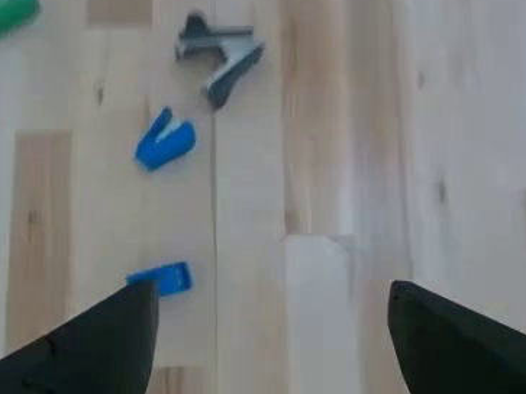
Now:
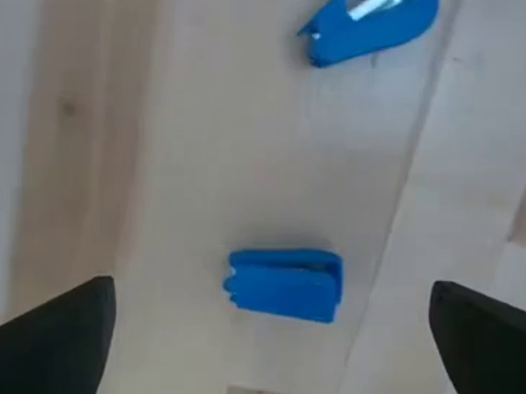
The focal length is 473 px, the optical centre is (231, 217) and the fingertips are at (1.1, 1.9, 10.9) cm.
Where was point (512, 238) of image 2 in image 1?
[288, 233]
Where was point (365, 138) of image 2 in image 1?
[187, 200]
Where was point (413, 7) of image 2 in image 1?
[182, 130]
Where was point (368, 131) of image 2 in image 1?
[188, 196]
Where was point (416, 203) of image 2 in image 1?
[225, 226]
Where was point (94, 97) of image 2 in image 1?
[45, 209]
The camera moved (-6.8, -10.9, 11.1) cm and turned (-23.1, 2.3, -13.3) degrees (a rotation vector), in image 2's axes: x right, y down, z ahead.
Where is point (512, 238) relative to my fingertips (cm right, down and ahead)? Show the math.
In image 1: (288, 233)
Lens distortion: small
Corrected for the turn = (288, 233) rotated by (23.1, -2.3, 13.3) degrees = (290, 48)
Shift in x = 290 - 512 = -222 px
Pixels from centre = 290 - 231 = 59 px
Depth = (focal length * move right - pixels from centre * move ahead) / shift = (473 * (-6.8) - 59 * 11.1) / (-222) = (-3216.4 - 654.9) / (-222) = -3871.3 / (-222) = 17.4 cm
Right of the camera = (x - centre x) * depth / focal length = (512 - 231) * 17.4 / 473 = 10.3 cm
Down from the camera = (y - centre y) * depth / focal length = (238 - 217) * 17.4 / 473 = 0.8 cm
From the fingertips = (right, down, depth) - fingertips = (10.3, 0.8, 17.4) - (1.1, 1.9, 10.9) = (9.2, -1.1, 6.5) cm
Would the fingertips close on that exact spot? no
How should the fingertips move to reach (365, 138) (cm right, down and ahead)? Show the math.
In image 1: (187, 200)
Lens distortion: small
Corrected for the turn = (187, 200) rotated by (23.1, -2.3, 13.3) degrees = (192, -18)
Shift in x = 192 - 365 = -173 px
Pixels from centre = 192 - 231 = -39 px
Depth = (focal length * move right - pixels from centre * move ahead) / shift = (473 * (-6.8) - (-39) * 11.1) / (-173) = (-3216.4 - (-432.9)) / (-173) = -2783.5 / (-173) = 16.1 cm
Right of the camera = (x - centre x) * depth / focal length = (365 - 231) * 16.1 / 473 = 4.6 cm
Down from the camera = (y - centre y) * depth / focal length = (138 - 217) * 16.1 / 473 = -2.7 cm
From the fingertips = (right, down, depth) - fingertips = (4.6, -2.7, 16.1) - (1.1, 1.9, 10.9) = (3.5, -4.6, 5.2) cm
Would the fingertips close on that exact spot? no
